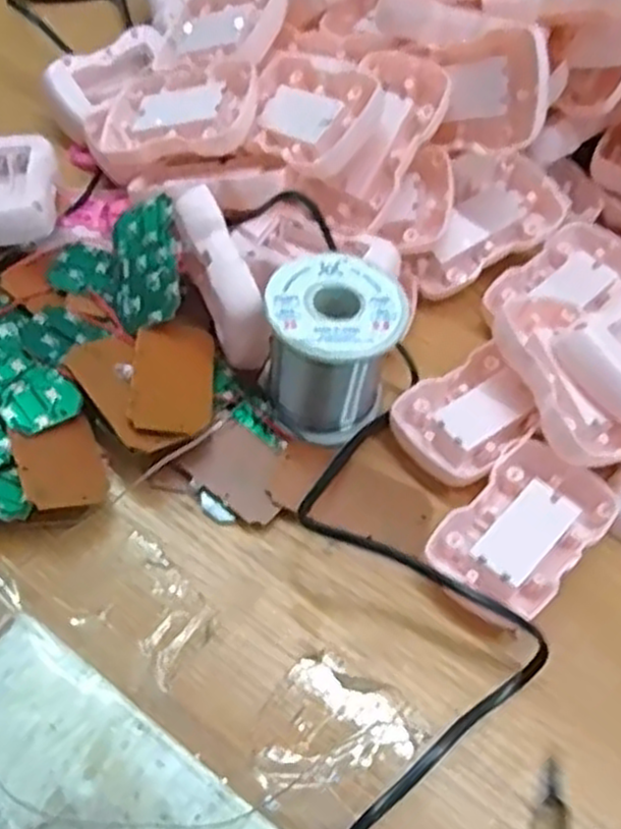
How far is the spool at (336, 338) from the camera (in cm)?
37.0
